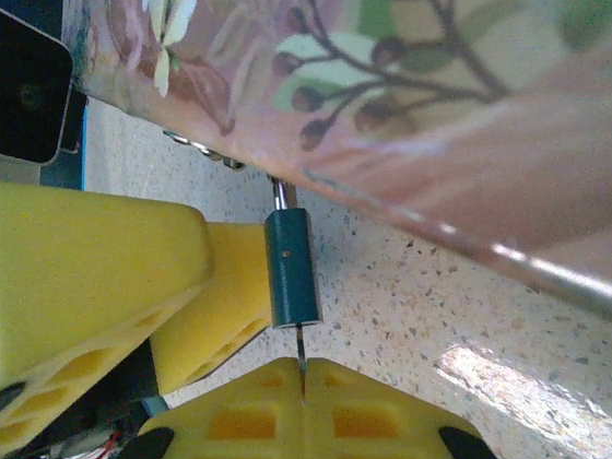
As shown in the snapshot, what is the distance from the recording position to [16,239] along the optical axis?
6.4 cm

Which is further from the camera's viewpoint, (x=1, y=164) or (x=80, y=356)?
(x=1, y=164)

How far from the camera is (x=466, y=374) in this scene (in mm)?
125

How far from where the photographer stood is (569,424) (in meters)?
0.103

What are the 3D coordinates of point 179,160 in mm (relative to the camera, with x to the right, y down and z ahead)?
(-89, -49, 297)

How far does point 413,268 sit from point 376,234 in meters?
0.019

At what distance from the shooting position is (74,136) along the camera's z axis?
154 millimetres

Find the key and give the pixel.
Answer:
(302, 349)

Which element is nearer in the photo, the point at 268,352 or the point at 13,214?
the point at 13,214

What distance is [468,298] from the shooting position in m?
0.124

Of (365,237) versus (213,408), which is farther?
(365,237)

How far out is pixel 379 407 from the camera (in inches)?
2.84

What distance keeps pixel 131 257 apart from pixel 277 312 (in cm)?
3.1

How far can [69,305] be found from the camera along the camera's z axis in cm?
6.5

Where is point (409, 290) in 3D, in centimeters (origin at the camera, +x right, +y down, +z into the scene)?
(3.4, 2.0, 14.0)

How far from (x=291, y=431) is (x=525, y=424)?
0.079 metres

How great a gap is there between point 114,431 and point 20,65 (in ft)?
1.130

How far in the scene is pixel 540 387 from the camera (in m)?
0.108
